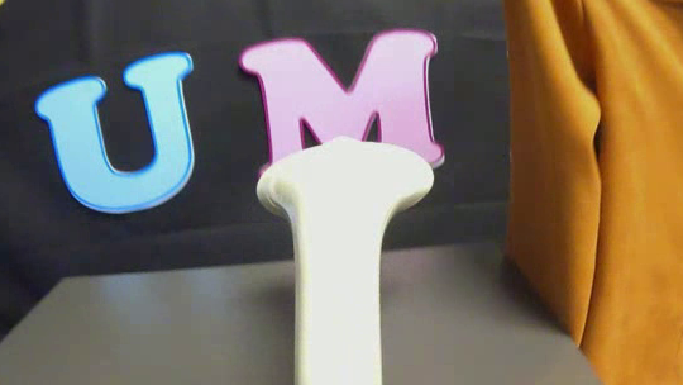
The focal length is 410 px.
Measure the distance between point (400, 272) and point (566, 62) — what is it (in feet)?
0.869

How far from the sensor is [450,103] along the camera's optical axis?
78.7 centimetres

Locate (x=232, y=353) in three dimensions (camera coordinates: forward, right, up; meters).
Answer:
(0.290, -0.086, -0.141)

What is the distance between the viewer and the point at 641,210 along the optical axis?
0.802 feet

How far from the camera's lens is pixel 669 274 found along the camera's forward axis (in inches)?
10.16

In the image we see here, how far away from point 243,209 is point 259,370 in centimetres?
53.6

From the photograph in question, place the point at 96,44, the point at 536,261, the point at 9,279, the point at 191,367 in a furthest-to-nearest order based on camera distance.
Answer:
the point at 9,279 → the point at 96,44 → the point at 536,261 → the point at 191,367

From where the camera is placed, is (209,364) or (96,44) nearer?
(209,364)

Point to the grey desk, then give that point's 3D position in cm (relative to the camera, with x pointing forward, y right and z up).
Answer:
[129,372], at (26.7, -16.9, -15.6)

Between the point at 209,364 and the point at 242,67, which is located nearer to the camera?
the point at 209,364

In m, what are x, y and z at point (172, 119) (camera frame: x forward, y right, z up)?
(0.710, -0.307, 0.161)

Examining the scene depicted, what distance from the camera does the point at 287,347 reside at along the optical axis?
0.965 ft

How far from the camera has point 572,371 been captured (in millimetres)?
226

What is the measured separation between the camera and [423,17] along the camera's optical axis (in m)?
0.739

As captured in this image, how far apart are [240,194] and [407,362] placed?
574 millimetres

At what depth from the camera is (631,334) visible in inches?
10.37

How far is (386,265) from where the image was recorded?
411mm

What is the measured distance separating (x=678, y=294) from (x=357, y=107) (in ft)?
2.064
